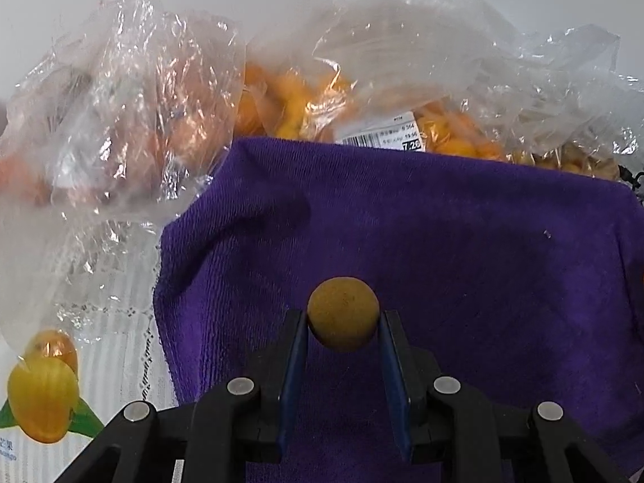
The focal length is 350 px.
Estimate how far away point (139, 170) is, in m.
0.171
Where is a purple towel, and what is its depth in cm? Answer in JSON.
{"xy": [511, 272], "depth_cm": 19.7}
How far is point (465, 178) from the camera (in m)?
0.209
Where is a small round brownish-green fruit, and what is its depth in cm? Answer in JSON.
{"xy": [342, 308], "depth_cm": 11.1}
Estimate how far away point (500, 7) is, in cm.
22.3
